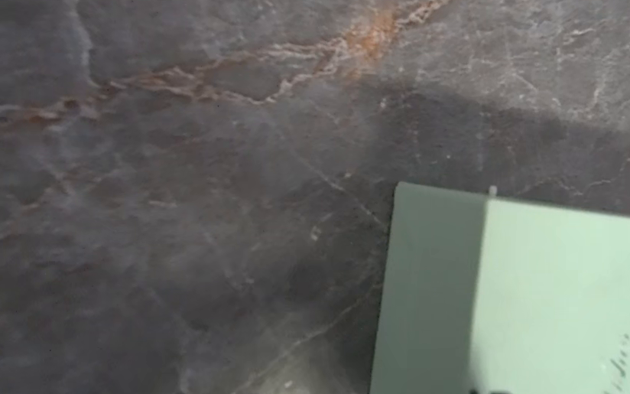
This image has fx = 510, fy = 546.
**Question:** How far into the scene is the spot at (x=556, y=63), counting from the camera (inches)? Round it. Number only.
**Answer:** 6

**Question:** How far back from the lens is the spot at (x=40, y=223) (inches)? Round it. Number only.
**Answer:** 4

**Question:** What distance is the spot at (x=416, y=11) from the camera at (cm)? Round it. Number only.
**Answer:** 13

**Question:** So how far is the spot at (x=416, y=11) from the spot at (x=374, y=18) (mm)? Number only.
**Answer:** 12

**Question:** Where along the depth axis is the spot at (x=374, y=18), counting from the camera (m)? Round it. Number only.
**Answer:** 0.12

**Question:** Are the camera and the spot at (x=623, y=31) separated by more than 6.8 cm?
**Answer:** yes

